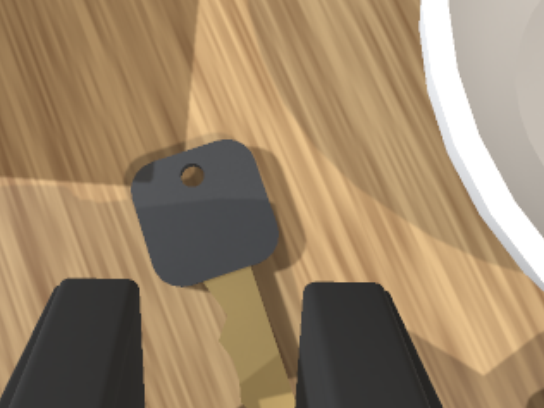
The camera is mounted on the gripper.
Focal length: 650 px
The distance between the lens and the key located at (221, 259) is 10.5 cm.
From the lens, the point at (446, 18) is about 7.7 cm away.
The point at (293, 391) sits 10.6 cm from the camera.
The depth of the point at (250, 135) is 11.1 cm.
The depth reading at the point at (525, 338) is 10.9 cm.
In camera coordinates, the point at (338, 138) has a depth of 11.2 cm.
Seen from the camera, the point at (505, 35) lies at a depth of 10.8 cm.
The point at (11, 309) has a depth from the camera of 10.6 cm.
